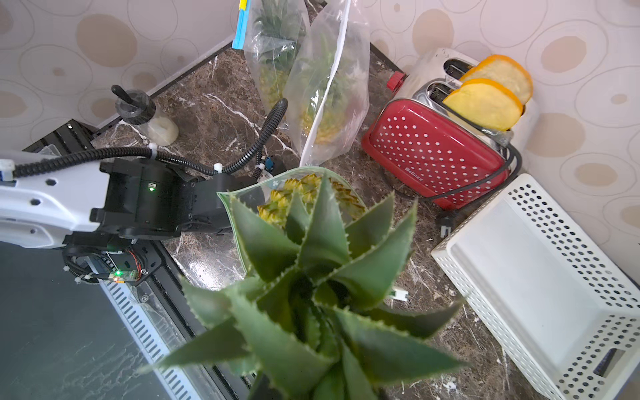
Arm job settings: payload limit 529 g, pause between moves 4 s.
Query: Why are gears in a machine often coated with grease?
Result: Grease reduces friction and wear between the gear teeth.
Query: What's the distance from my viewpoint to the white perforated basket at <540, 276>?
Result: The distance between the camera and the white perforated basket at <540, 276> comes out to 0.497 m.
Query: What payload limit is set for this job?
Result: 529 g
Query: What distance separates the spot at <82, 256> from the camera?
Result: Seen from the camera, the spot at <82, 256> lies at a depth of 0.414 m.
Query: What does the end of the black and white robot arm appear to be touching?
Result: A green-edged bag around a pineapple
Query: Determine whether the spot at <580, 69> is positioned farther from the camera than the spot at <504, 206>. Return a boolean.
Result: false
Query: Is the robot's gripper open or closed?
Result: It can't be told from this photo, because the gripper's fingers aren't clearly visible.
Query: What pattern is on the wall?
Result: Ovals and rings
